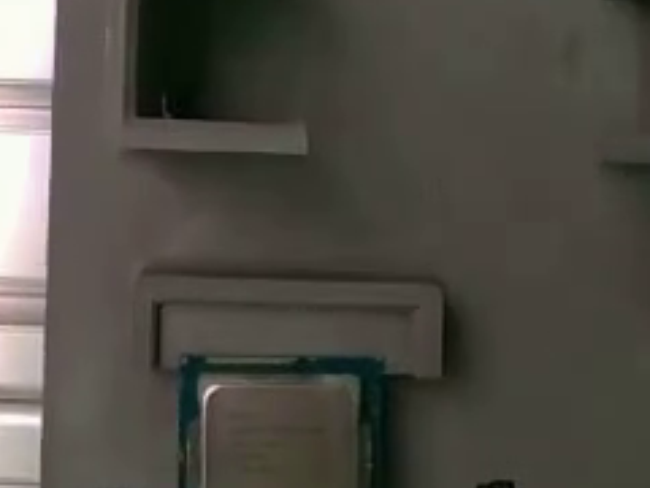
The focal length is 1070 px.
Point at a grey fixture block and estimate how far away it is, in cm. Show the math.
Location: (188, 315)
Edges: (138, 320), (444, 331)
Apparent span = sqrt((444 - 138)^2 + (331 - 320)^2) = 306 px
Actual span: about 5.7 cm
Distance from the camera = focal length * actual span / apparent span = 1070 * 5.7 / 306 = 19.9 cm
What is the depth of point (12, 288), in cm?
21.6
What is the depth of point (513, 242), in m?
0.211
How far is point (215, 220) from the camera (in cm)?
21.0
